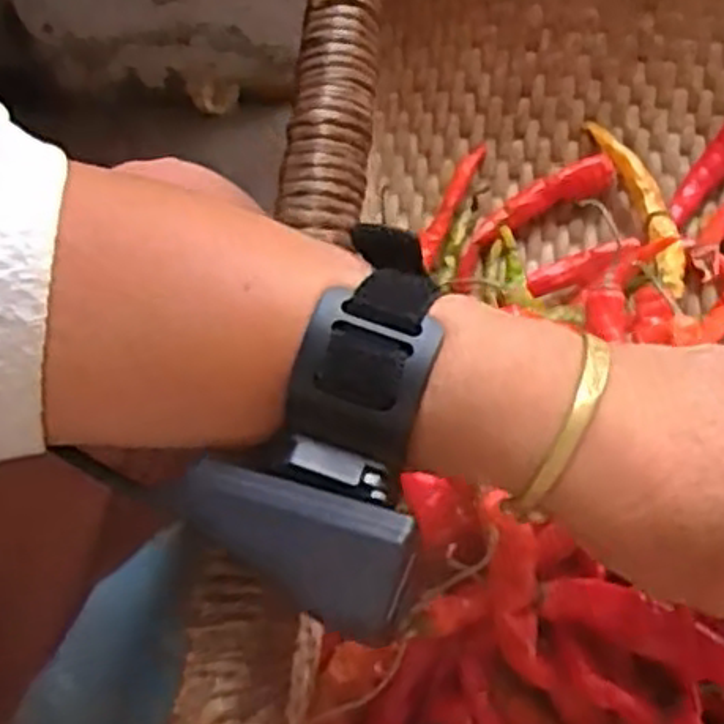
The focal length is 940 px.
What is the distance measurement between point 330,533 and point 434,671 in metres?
0.128

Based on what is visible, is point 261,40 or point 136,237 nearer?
point 136,237

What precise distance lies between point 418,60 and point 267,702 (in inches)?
11.24

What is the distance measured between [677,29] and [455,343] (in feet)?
0.847

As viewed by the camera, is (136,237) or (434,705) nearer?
(136,237)

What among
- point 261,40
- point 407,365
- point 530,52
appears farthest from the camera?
point 261,40

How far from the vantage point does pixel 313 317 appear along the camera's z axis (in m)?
0.260

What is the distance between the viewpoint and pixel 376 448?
0.877 ft

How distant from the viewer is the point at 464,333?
25.8cm

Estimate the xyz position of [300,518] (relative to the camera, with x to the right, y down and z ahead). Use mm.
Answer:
(-15, 41, 262)

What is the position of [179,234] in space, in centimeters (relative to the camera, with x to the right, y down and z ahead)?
(-5.0, -3.7, 27.0)

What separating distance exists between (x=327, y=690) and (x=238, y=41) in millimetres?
574

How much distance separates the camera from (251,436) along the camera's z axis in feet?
0.910

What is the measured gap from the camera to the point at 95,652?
0.733 metres

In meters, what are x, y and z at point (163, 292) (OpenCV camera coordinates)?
(-0.052, -0.020, 0.259)

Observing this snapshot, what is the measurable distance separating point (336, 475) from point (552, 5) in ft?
0.869

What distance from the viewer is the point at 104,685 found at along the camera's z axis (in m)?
0.725

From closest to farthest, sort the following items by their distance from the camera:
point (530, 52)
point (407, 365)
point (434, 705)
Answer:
point (407, 365)
point (434, 705)
point (530, 52)

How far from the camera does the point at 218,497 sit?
0.893 ft

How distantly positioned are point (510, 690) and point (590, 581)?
0.164ft

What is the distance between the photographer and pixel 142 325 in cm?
26.0

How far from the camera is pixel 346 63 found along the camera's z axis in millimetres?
351
